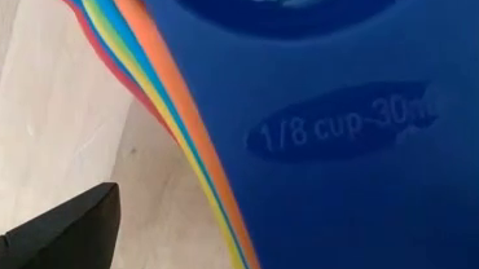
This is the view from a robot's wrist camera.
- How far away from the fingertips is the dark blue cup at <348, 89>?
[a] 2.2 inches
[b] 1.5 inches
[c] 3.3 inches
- [a] 2.2 inches
